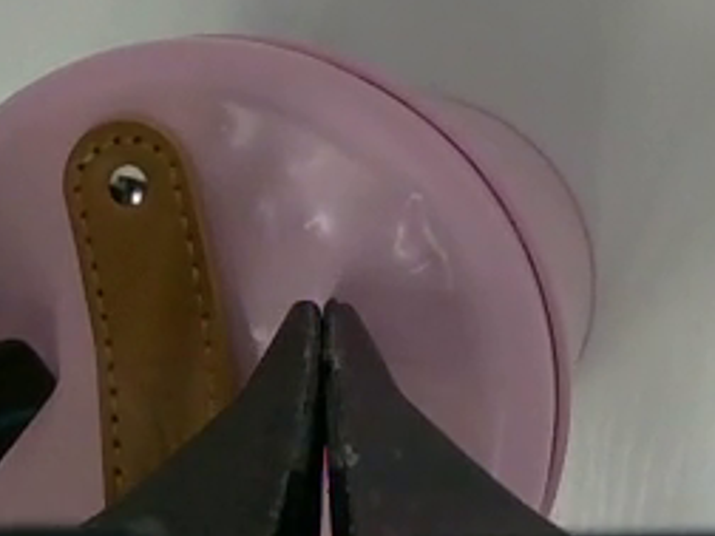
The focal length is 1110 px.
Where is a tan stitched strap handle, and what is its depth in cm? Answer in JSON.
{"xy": [129, 182], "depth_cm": 15.6}
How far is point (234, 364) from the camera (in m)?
0.15
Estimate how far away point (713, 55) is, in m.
0.29
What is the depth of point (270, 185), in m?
0.15
